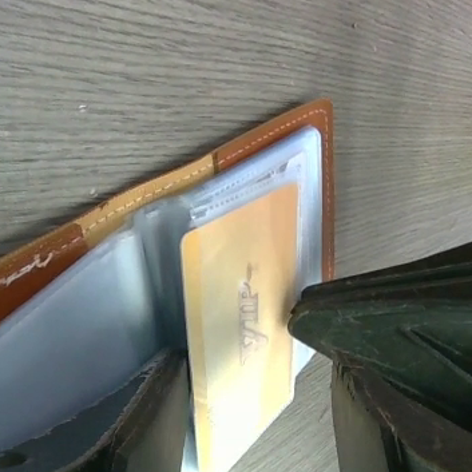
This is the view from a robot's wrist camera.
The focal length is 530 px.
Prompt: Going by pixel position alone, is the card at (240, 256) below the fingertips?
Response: Nope

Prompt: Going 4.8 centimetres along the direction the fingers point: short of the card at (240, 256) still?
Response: Nope

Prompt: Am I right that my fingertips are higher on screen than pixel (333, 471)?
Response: Yep

